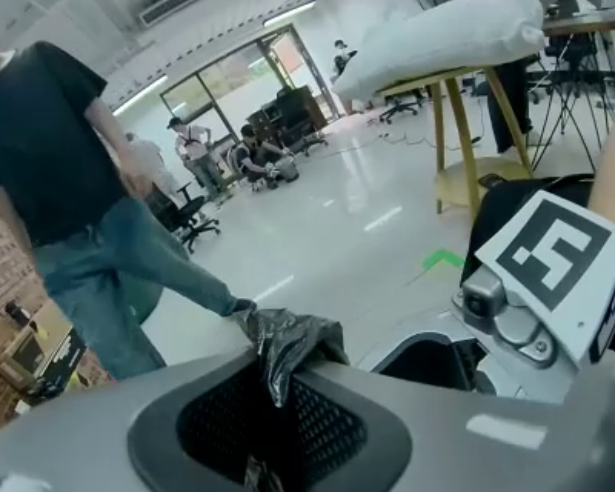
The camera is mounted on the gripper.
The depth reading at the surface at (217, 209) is 360 centimeters.
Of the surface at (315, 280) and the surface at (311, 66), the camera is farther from the surface at (311, 66).
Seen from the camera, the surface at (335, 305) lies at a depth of 106 centimeters.
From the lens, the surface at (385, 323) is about 88 centimeters away.
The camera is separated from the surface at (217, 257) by 206 centimeters.
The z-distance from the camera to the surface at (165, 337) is 135 centimeters.
